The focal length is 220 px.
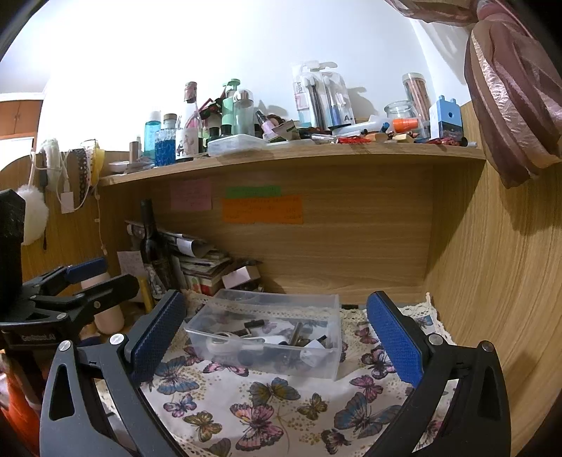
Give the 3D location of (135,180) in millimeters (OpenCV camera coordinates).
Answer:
(-292, -110, 374)

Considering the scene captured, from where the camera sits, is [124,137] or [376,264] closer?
[376,264]

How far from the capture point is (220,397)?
0.254m

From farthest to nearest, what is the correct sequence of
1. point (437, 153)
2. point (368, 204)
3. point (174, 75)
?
point (174, 75) → point (368, 204) → point (437, 153)

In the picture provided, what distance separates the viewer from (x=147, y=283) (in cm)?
47.5

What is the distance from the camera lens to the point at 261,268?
0.564 meters

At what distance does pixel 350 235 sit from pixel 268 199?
0.697 feet

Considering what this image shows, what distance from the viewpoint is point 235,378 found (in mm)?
297

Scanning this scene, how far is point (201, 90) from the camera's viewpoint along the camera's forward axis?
1.645 ft

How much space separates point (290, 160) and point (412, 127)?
0.633 ft

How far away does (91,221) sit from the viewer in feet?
1.276

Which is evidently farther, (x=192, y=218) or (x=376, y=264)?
(x=192, y=218)

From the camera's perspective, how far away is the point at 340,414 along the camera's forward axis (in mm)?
212

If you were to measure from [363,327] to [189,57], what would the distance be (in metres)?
0.893

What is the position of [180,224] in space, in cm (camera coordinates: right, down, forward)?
(-28.3, -2.6, 60.2)

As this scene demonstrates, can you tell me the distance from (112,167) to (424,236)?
771 millimetres

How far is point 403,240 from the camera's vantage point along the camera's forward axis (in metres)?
0.449

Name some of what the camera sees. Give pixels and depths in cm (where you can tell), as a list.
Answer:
- pale pink cylinder [109,313]
- cloth [281,404]: 24.3 cm
- mauve tied-back curtain [509,91]
